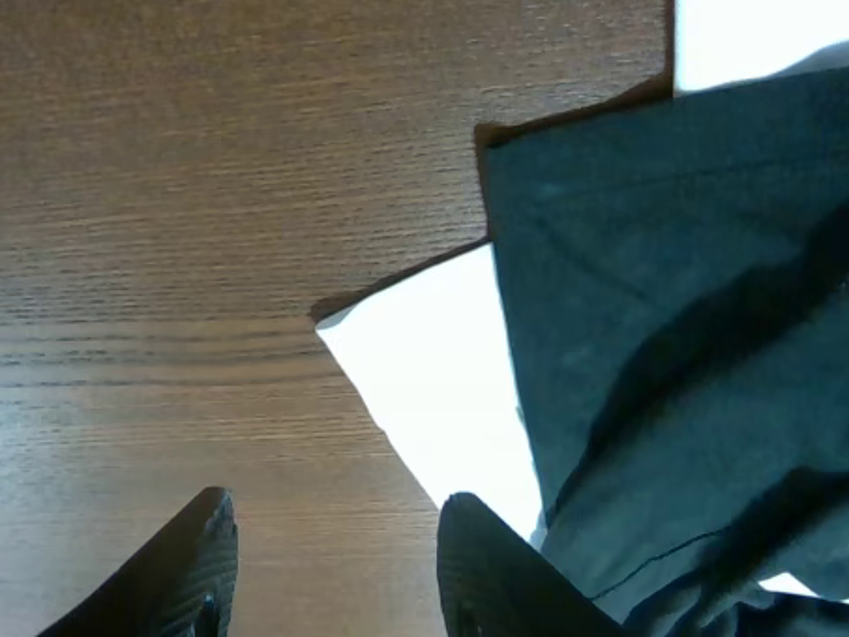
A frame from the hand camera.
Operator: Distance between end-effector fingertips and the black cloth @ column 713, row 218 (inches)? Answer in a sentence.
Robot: Right now, the black cloth is 6.1 inches from the gripper tips.
